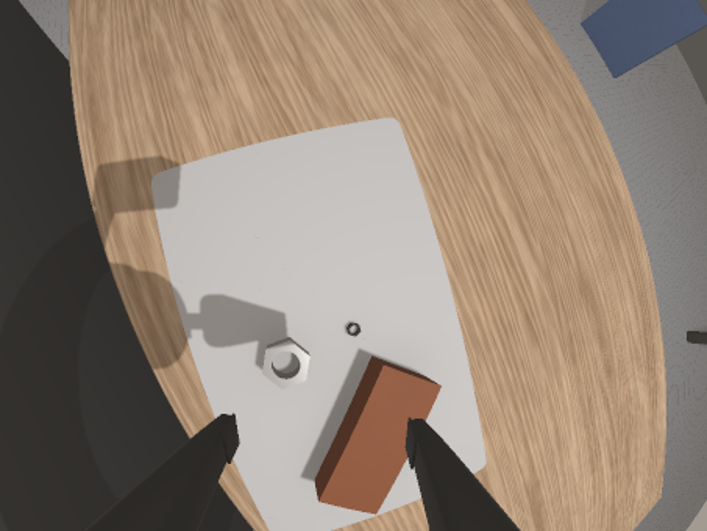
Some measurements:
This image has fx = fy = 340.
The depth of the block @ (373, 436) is 22.5 cm.
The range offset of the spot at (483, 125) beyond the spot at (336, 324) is 4.1 cm.
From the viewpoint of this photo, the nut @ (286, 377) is 23.7 cm away.
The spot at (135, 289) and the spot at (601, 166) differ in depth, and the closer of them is the spot at (135, 289).
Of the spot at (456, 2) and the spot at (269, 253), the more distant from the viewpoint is the spot at (456, 2).
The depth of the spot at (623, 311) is 33.0 cm.
